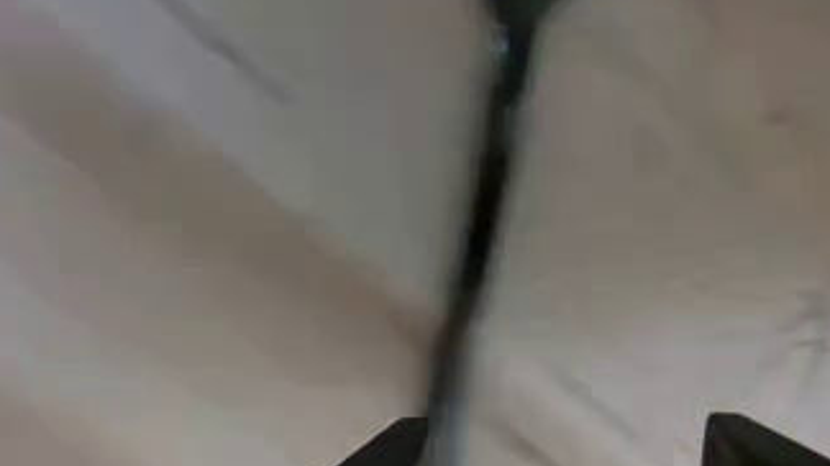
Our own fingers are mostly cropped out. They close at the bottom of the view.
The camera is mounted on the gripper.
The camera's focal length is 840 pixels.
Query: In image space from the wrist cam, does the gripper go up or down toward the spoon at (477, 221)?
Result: up
